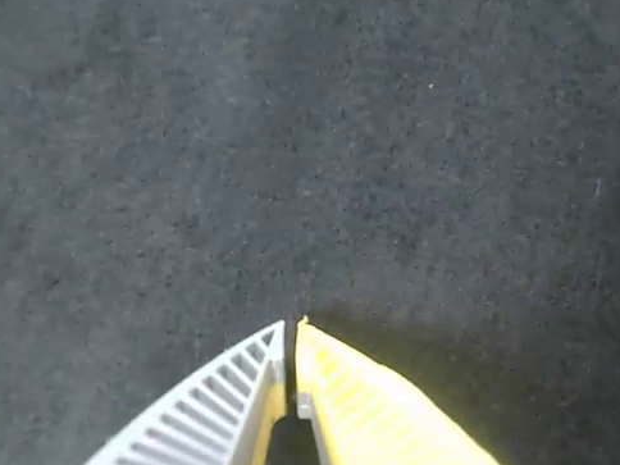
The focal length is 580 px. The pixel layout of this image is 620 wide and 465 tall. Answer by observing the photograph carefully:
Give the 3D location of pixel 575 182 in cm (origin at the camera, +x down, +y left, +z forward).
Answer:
(-1.2, -6.4, 13.9)

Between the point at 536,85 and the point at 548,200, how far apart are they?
0.092 feet

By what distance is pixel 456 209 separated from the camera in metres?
0.138

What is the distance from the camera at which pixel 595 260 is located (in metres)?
0.137

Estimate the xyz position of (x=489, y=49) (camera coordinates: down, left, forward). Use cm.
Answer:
(-4.4, -4.3, 14.1)

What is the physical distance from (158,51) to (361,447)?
0.101 meters

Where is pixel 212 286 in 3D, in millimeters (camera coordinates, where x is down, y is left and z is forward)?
(13, 23, 136)

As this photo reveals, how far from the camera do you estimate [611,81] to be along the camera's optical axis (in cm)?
14.1

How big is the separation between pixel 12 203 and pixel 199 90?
0.165ft

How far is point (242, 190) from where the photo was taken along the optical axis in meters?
0.137

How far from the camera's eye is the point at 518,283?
0.136m

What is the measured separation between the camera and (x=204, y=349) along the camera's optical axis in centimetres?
13.4

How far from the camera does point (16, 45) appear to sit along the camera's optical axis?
0.139 metres

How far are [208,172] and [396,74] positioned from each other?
1.99 inches

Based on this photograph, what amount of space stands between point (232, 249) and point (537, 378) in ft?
0.254

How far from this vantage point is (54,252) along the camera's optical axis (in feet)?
0.445

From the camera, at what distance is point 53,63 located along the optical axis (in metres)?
0.139

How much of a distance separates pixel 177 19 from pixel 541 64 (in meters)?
0.088
